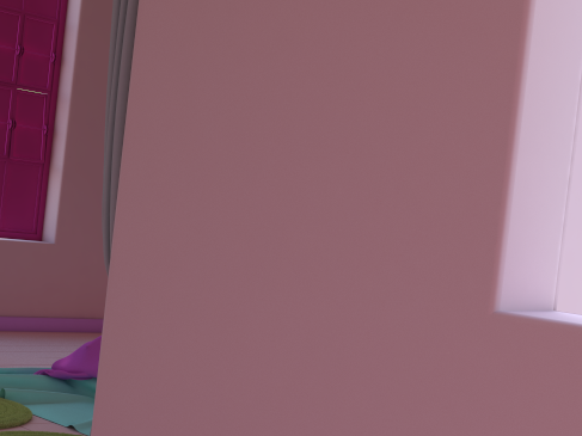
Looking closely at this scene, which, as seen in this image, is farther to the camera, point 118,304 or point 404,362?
point 118,304

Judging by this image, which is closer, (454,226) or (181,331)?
(454,226)

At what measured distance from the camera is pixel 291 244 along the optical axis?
273cm

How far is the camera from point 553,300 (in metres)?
2.45

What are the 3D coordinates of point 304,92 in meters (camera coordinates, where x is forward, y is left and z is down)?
(2.75, -0.03, -0.32)

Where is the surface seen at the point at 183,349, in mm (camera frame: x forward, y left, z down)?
(2998, 306, 374)

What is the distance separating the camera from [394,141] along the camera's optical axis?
8.26 feet

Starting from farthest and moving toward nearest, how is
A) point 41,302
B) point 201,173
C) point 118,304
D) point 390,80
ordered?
point 41,302 → point 118,304 → point 201,173 → point 390,80

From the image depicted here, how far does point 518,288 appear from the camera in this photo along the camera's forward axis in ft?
7.70

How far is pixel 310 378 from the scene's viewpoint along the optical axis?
2646 mm

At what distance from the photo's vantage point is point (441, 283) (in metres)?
2.39

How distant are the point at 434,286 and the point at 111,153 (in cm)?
141

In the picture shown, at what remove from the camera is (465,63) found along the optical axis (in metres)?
2.40

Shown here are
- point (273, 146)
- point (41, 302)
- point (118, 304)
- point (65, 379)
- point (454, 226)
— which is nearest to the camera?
point (454, 226)

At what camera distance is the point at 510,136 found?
90.5 inches

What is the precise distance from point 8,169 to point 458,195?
6.43m

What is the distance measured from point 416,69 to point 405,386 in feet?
2.40

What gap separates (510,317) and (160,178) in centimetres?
126

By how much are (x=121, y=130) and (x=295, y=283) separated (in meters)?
0.96

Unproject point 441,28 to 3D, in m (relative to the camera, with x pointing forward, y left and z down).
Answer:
(2.45, -0.34, -0.43)

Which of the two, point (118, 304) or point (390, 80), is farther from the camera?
point (118, 304)

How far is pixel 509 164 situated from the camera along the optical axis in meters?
2.30

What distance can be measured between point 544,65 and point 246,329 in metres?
1.03
